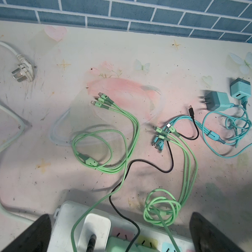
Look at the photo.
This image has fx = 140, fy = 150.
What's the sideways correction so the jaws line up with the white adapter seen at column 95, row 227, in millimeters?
Left 27 millimeters
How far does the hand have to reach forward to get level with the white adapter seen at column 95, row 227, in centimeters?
Roughly 4 centimeters
